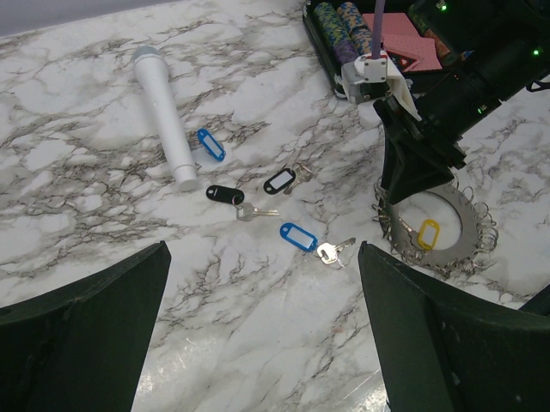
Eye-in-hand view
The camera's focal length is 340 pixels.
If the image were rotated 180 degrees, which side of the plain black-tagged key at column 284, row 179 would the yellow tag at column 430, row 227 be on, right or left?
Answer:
left
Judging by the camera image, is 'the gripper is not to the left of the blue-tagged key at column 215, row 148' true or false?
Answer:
true
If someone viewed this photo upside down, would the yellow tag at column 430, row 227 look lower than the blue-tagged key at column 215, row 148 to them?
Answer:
no
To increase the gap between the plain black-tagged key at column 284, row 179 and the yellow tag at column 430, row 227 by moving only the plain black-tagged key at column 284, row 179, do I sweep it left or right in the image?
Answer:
left
